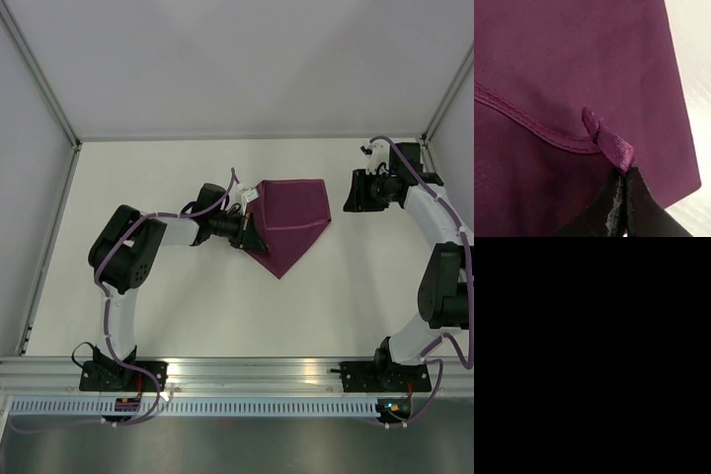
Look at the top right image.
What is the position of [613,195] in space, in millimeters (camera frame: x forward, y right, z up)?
(117, 6, -21)

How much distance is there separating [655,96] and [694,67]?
0.149 feet

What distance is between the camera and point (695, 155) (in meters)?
0.22

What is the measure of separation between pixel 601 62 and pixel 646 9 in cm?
3.9

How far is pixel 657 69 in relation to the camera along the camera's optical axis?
20.3 centimetres

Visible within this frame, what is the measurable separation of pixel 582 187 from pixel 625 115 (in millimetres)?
40

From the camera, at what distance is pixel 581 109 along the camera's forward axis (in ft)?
0.57

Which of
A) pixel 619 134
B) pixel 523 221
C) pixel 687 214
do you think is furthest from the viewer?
pixel 687 214

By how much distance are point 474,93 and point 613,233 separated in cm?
7.3

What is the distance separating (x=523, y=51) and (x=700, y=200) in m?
0.13

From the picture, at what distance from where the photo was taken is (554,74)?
0.544 feet

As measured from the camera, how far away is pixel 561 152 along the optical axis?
0.539ft

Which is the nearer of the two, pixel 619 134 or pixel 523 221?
pixel 523 221

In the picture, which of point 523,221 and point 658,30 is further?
point 658,30

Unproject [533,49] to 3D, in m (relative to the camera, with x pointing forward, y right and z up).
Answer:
(0.160, -0.021, 0.025)

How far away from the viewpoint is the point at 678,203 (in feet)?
0.71

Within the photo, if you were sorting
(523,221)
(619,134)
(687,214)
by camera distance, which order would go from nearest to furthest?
1. (523,221)
2. (619,134)
3. (687,214)

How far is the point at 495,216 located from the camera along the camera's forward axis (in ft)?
0.48

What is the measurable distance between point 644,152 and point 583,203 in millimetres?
42

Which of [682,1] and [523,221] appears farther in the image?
[682,1]

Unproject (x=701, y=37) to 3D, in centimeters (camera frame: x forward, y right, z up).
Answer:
(24.2, 6.3, 4.6)

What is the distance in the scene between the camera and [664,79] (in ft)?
0.68

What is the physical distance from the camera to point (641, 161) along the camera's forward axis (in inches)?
7.58
